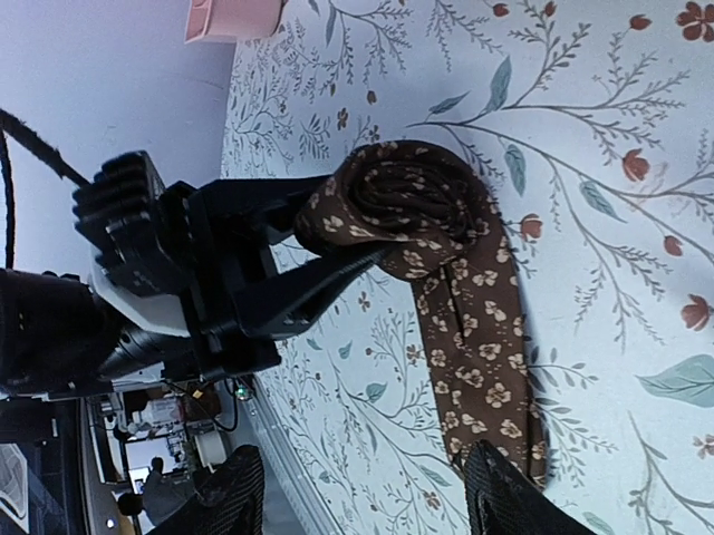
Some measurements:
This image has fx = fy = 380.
Input: Move the end effector until it points at the pink bin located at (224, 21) — how far in each direction, sideways and vertical, in cm? Answer in a sentence.
Output: Before approaching the pink bin, the arm must first move 14.1 cm to the left and 18.0 cm up.
Input: How far forward along the approach axis does the pink bin sit relative to the gripper's fingertips, in cm? Answer in a sentence.
Output: Depth-wise, along the approach, the pink bin lies in front of the fingers by 34.6 cm.
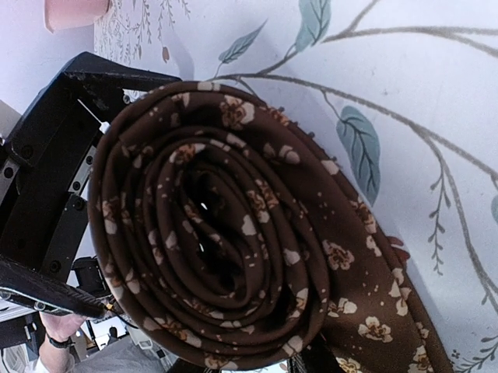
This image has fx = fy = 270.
Input: Move the end effector until it points at the pink bin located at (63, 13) — how far in each direction, sideways and vertical, in cm? Answer in a sentence.
Output: Before approaching the pink bin, the arm must first move 22.2 cm to the left and 18.0 cm up.
Input: How far forward along the approach axis does the pink bin sit relative to the gripper's fingertips, in cm? Answer in a sentence.
Output: Depth-wise, along the approach, the pink bin lies in front of the fingers by 22.0 cm.
